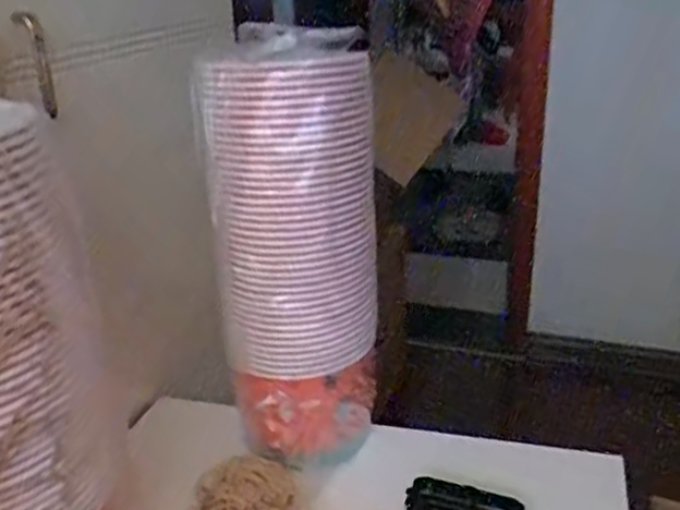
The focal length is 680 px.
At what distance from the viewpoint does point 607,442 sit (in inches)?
30.08

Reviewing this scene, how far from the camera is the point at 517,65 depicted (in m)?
0.326

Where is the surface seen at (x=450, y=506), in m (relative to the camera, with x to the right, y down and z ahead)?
(0.110, 0.251, 0.683)

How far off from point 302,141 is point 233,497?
346 millimetres

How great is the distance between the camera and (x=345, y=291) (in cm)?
68.9

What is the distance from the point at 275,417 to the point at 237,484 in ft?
0.265

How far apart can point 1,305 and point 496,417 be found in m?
0.556

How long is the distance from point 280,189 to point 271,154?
3.5 cm

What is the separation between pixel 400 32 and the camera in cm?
60.4

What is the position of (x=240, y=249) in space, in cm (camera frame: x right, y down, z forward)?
(-9.6, -0.6, 66.2)

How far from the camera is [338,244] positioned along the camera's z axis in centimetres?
66.7

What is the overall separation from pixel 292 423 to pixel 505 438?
0.262 meters

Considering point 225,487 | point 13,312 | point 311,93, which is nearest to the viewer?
point 13,312

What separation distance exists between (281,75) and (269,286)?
0.206 meters

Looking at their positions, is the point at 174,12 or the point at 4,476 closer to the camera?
the point at 4,476

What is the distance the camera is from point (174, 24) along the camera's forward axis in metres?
0.664

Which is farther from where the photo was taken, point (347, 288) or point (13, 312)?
point (347, 288)

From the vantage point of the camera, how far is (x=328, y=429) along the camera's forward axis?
2.372ft

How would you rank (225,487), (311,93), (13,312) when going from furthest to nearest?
(225,487), (311,93), (13,312)

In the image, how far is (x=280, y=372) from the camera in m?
0.703

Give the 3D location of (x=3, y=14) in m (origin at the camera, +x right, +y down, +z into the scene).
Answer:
(-0.296, -0.211, 0.603)

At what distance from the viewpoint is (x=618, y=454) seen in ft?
2.518
